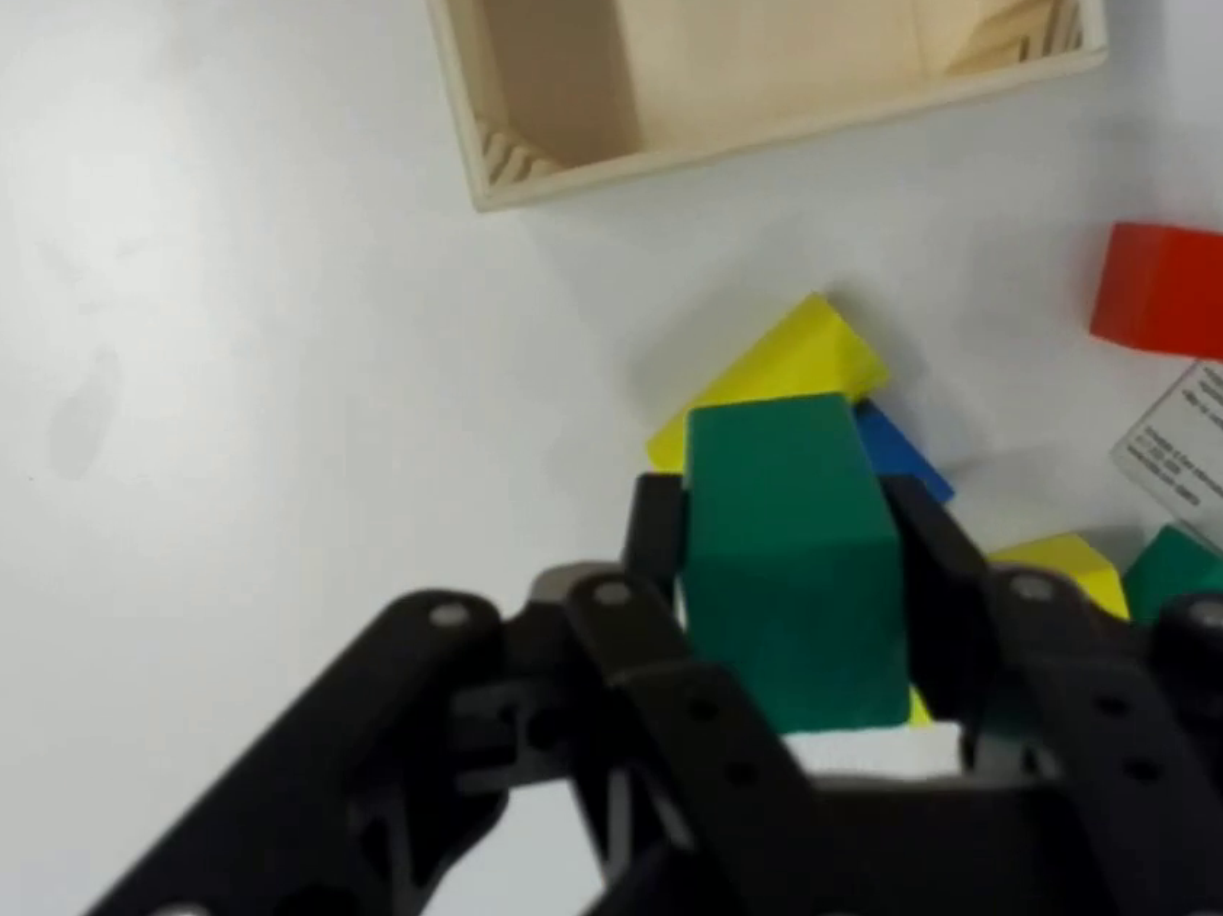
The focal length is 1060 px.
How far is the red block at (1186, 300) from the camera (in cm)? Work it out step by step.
True size ≈ 2.9 cm
Opposite edges: (1179, 355), (1196, 230)
Size in the image = √((1196 - 1179)² + (355 - 230)²) = 126 px
Depth = focal length · true size / size in the image = 1060 · 2.9 / 126 = 24.4 cm
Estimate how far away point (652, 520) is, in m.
0.148
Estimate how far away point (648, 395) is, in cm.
29.4
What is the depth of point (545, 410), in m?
0.297
